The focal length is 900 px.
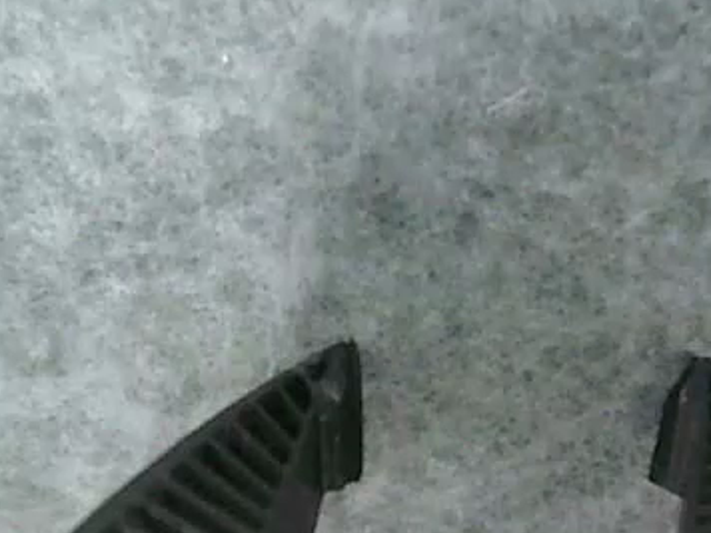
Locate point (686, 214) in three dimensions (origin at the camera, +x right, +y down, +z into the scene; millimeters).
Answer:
(44, -7, 116)

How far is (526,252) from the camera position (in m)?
0.12

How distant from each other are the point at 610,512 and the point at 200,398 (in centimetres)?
5.9

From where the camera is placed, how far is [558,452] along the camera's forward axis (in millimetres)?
124

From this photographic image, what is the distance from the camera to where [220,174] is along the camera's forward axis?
0.12 meters

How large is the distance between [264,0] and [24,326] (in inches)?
2.21

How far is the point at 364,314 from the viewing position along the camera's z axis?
4.88 inches

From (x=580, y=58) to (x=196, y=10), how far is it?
5.1cm

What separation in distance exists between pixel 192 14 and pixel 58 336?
48 mm

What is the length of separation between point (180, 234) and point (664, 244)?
6.5 cm

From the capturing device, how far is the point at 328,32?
0.12 metres

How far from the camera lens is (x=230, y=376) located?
5.03 inches

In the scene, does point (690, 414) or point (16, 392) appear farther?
point (16, 392)

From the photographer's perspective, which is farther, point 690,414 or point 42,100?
point 42,100

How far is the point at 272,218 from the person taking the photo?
123 mm

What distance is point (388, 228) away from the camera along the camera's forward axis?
4.78 inches

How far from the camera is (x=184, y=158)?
124 millimetres

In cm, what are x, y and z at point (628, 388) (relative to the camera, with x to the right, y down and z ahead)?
(3.7, 1.7, 12.1)

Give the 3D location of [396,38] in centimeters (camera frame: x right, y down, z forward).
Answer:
(0.5, -3.0, 11.7)

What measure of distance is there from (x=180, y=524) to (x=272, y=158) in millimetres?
50
